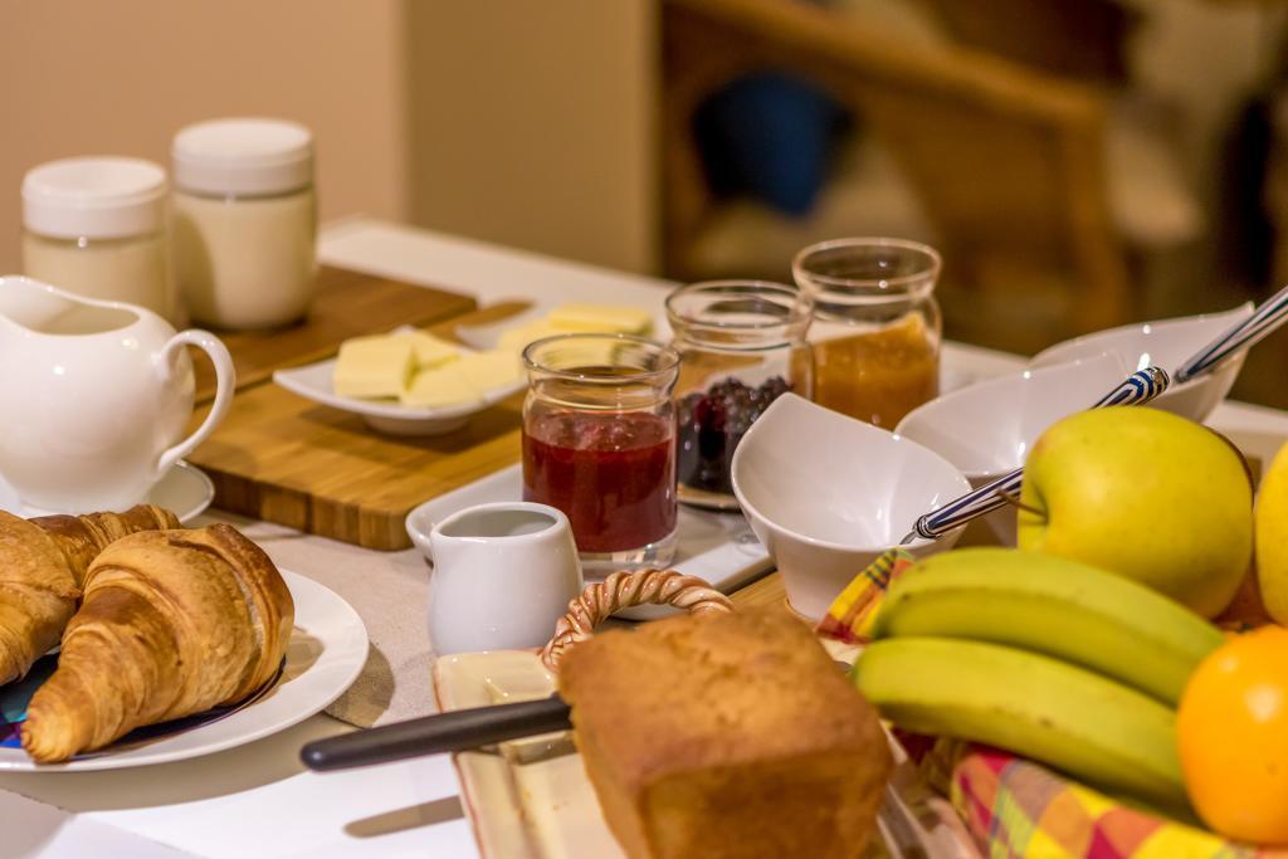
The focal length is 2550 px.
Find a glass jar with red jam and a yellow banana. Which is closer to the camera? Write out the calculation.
Glass jar with red jam: at (603, 444), depth ≈ 102.9 cm
Yellow banana: at (1054, 615), depth ≈ 82.1 cm
Depths: 82.1 < 102.9
Closer: yellow banana
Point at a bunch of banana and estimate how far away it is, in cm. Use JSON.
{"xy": [1039, 664], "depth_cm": 81.7}
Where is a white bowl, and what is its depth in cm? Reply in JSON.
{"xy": [835, 494], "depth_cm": 104.1}
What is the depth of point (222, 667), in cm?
89.0
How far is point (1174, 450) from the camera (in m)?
0.88
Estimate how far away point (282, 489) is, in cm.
110.7
